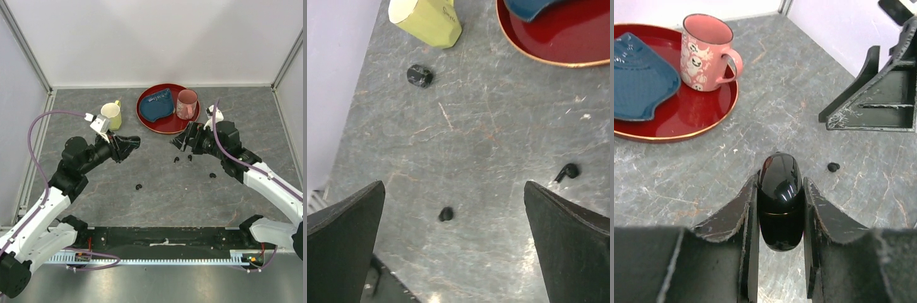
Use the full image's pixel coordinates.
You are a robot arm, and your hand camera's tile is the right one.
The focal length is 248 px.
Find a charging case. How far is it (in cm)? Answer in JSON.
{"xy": [780, 211], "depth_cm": 11.8}
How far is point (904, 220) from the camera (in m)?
0.521
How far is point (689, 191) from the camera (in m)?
0.388
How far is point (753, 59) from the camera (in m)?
0.634
